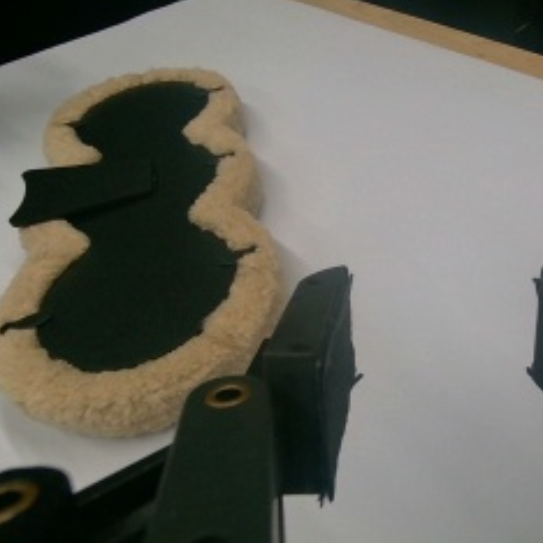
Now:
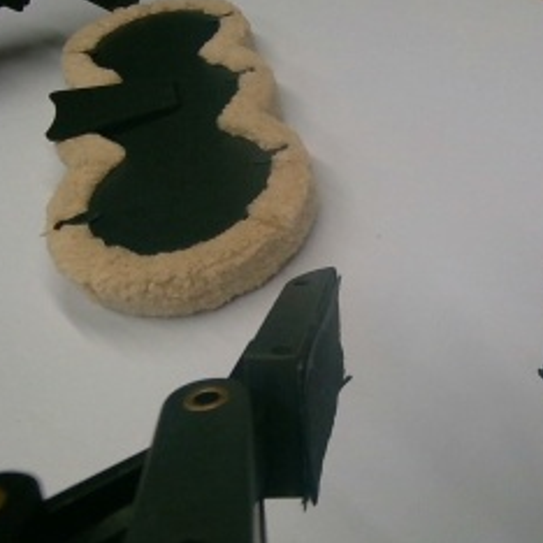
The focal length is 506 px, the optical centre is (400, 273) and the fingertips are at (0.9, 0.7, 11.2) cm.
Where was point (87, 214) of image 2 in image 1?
[36, 317]
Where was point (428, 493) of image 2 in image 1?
out of view
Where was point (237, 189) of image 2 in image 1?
[197, 296]
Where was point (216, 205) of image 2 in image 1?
[172, 315]
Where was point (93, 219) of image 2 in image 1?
[42, 323]
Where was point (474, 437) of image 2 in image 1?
out of view
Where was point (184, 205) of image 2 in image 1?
[139, 312]
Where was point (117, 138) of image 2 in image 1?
[83, 226]
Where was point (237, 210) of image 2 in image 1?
[193, 323]
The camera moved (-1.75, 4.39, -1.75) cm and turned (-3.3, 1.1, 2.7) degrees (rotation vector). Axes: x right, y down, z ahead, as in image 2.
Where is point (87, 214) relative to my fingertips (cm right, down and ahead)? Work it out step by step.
In image 1: (36, 317)
Lens distortion: small
Without the rotation = (36, 317) rotated by (3.3, -1.1, -2.7) degrees = (25, 306)
Disparity in y = 306 - 214 = 92 px
Pixels from centre = 306 - 273 = 33 px
Depth = (focal length · move down - pixels from centre · move ahead) / disparity = (506 · 4.39 - 33 · (-1.75)) / 92 = (2221.34 - (-57.75)) / 92 = 2279.09 / 92 = 24.8 cm
Right of the camera ≈ -15.5 cm
Down from the camera ≈ -2.9 cm
Offset = (right, down, depth) - fingertips = (-15.5, -2.9, 24.8) - (0.9, 0.7, 11.2) = (-16.4, -3.6, 13.6) cm
Between the fingers? no
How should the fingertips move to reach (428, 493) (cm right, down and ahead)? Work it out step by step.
In image 1: out of view, so can't triangulate
Depth by eye ≈ 18.4 cm
Right of the camera = (x - centre x) · depth / focal length = (428 - 400) · 18.4 / 506 = 1.0 cm
Down from the camera = (y - centre y) · depth / focal length = (493 - 273) · 18.4 / 506 = 8.0 cm
Offset = (right, down, depth) - fingertips = (1.0, 8.0, 18.4) - (0.9, 0.7, 11.2) = (0.1, 7.3, 7.2) cm
Between the fingers? no
